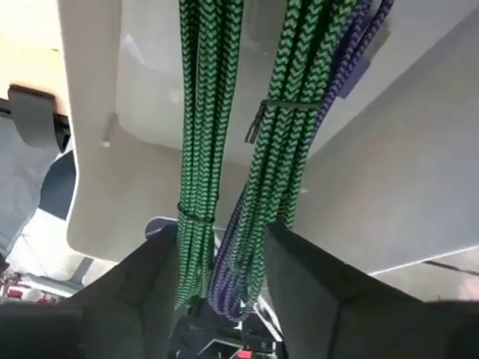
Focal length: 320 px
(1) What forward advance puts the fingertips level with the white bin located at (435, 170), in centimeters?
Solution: 1.3 centimetres.
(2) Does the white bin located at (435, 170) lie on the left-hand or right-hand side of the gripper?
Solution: Right.
